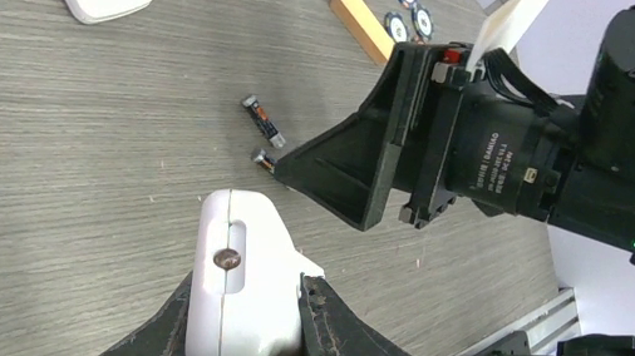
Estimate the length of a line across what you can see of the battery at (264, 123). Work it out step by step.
Real size: about 4.2 cm
Endpoints: (247, 98), (280, 147)
Size in pixels = sqrt((280 - 247)^2 + (147 - 98)^2) = 59 px
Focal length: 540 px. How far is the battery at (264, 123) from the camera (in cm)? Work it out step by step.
Depth = focal length * real size / size in pixels = 540 * 4.2 / 59 = 38.4 cm
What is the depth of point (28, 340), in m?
0.256
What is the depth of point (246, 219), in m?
0.109
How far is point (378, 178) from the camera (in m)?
0.284
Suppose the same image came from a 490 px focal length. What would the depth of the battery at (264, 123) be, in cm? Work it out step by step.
Depth = focal length * real size / size in pixels = 490 * 4.2 / 59 = 34.9 cm
